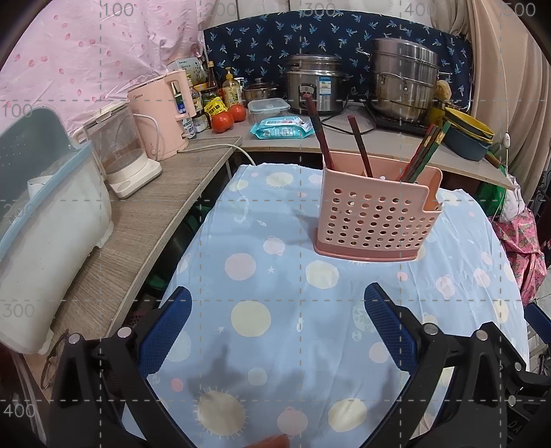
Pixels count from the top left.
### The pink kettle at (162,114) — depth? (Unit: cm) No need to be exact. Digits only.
46

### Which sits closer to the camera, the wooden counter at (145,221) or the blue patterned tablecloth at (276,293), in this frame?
blue patterned tablecloth

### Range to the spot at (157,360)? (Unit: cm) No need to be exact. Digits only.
6

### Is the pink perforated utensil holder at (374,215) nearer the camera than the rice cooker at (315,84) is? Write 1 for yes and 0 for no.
1

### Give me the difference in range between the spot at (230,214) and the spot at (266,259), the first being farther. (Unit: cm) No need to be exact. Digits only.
8

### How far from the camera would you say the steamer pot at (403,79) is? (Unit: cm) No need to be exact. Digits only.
49

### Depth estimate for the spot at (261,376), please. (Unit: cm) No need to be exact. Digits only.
20

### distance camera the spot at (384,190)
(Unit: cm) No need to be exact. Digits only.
22

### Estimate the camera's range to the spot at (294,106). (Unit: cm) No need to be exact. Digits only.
76

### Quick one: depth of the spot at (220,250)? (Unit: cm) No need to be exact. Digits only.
34

